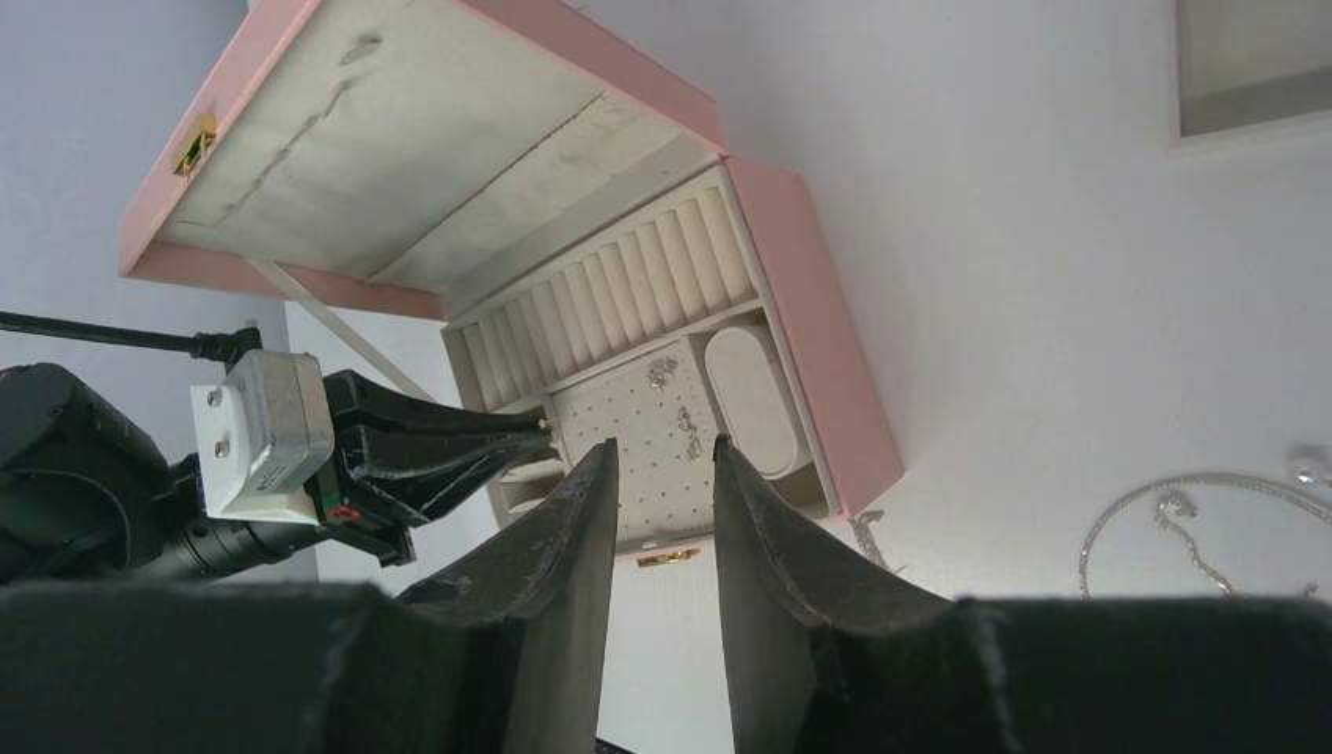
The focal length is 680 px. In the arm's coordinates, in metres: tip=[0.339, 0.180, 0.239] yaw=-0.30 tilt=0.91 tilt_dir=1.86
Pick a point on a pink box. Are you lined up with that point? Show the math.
Pink box: at (446, 153)
Where the gripper would land if it went straight down: (941, 345)
Gap right in the picture ≈ -0.174 m
Gap up in the picture ≈ 0.088 m
Picture right, in the arm's axes = (cos(yaw), sin(yaw)) = (cos(-0.30), sin(-0.30)) = (0.955, -0.296)
Picture up, in the arm's axes = (-sin(yaw), cos(yaw)) = (0.296, 0.955)
Move = gap right · picture right + gap up · picture up = -0.174 · (0.955, -0.296) + 0.088 · (0.296, 0.955) = (-0.140, 0.136) m
Goal = tip + move = (0.339, 0.180) + (-0.140, 0.136) = (0.199, 0.316) m
Length of the move = √((-0.140)² + 0.136²) = 0.195 m
Lined up (within 0.02 m)? 0.195 ≥ 0.02, so no
